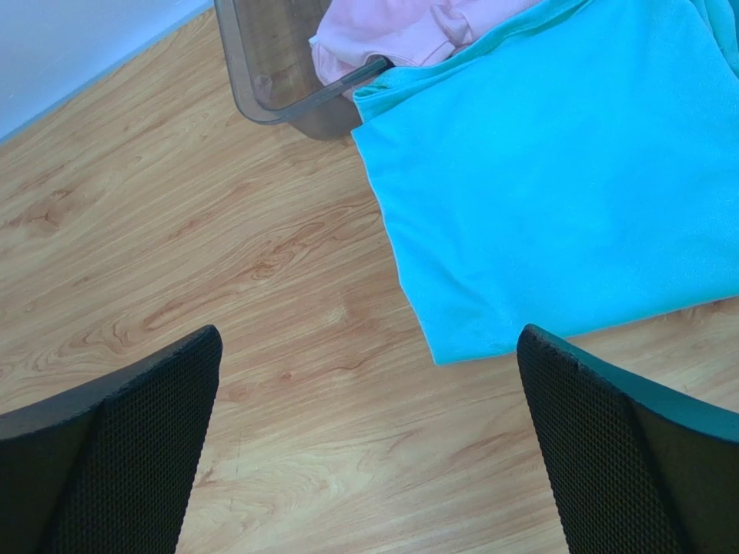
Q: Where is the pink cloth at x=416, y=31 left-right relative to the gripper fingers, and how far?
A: right 0.031 m
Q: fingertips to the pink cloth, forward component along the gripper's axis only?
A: 0.295 m
